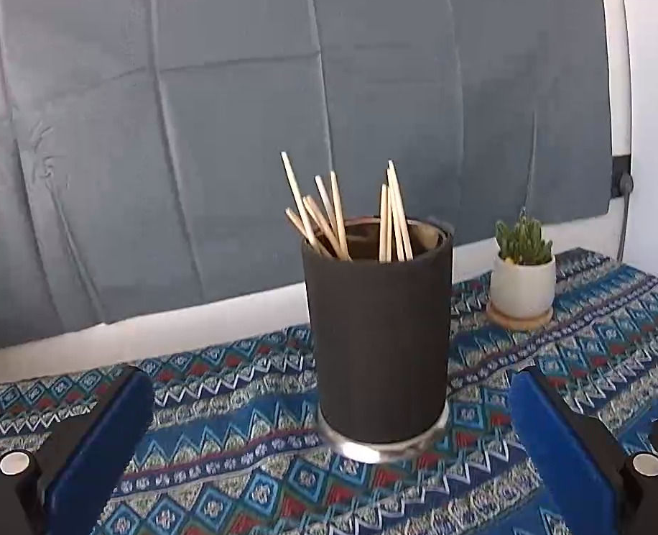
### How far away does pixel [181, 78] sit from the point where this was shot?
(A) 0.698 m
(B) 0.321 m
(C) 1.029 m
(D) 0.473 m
(D)

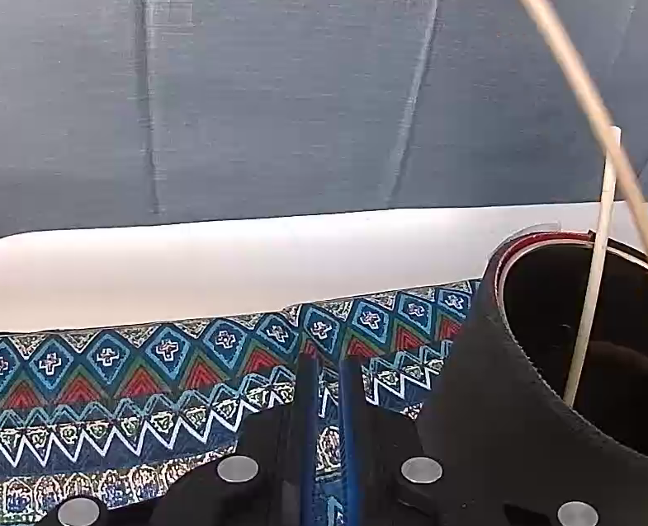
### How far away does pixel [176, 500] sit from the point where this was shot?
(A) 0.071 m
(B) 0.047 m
(A)

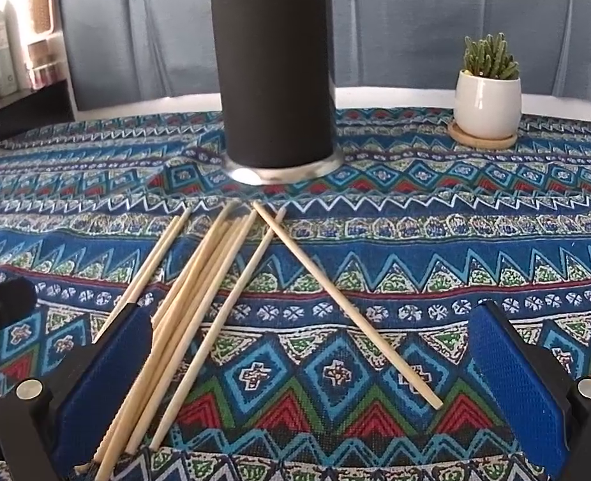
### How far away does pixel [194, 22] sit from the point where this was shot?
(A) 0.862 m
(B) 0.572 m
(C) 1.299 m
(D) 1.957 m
(B)

